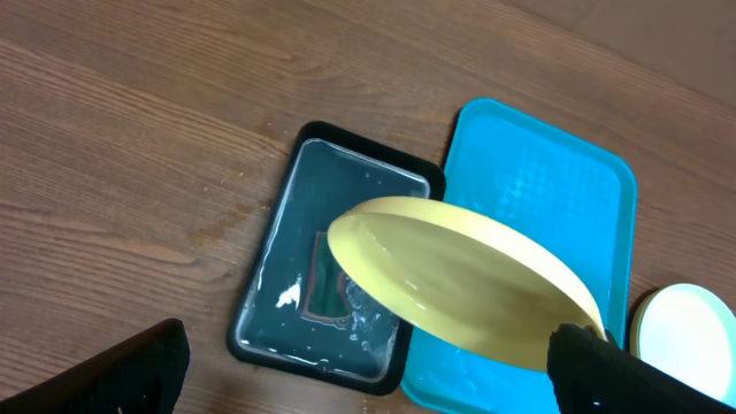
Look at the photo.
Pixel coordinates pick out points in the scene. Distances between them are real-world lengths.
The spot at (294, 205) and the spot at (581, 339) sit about 38 centimetres from each other.
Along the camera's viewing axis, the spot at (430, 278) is 28 centimetres out.
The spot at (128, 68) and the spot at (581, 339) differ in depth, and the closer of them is the spot at (581, 339).
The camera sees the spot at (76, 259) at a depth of 38 centimetres.
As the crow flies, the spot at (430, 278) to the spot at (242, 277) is 23 centimetres.
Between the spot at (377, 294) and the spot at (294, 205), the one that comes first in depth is the spot at (377, 294).
